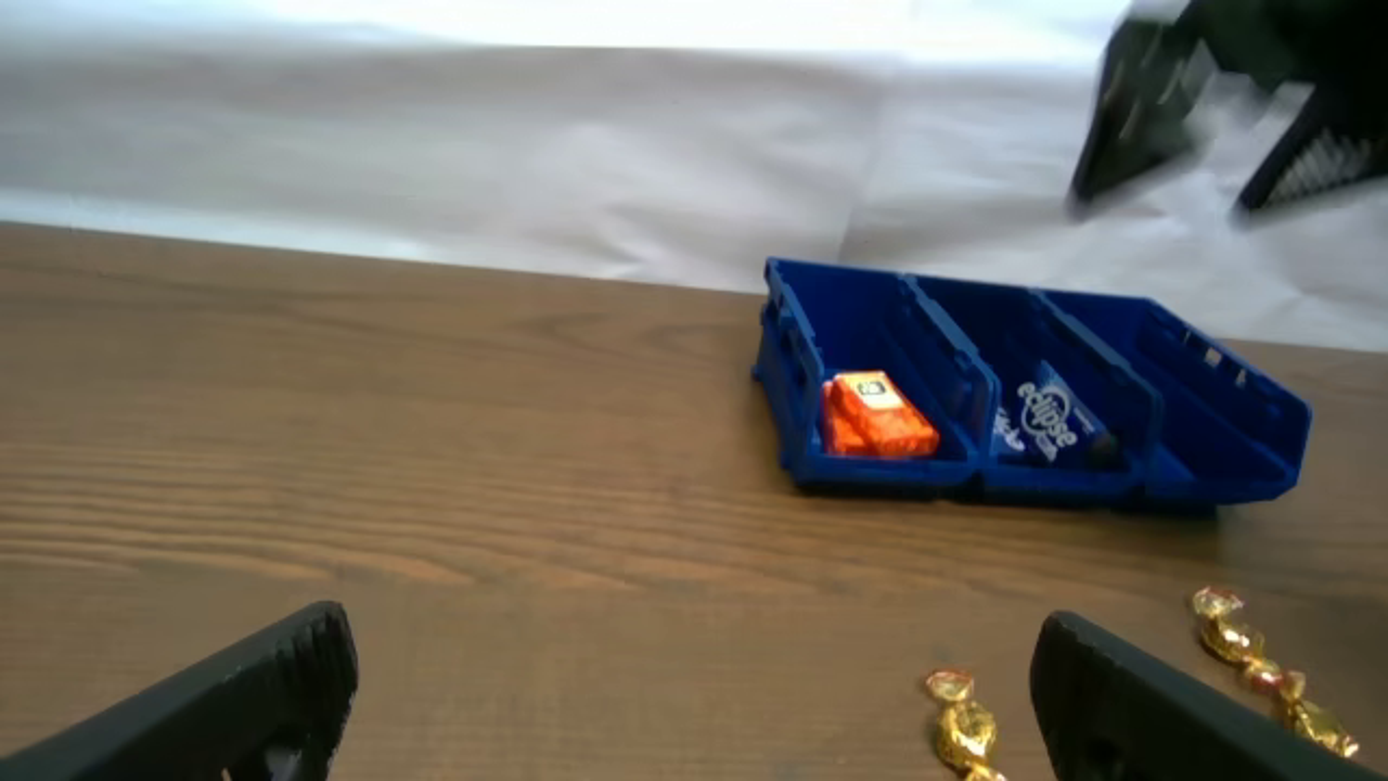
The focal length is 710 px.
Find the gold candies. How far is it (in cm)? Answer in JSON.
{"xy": [961, 723], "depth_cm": 27.9}
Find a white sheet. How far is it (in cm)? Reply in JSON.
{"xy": [434, 131], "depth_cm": 54.7}
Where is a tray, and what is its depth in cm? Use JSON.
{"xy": [1237, 413], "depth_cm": 42.4}
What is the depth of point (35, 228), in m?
0.555
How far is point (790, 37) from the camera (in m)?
0.510
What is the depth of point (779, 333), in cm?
43.6
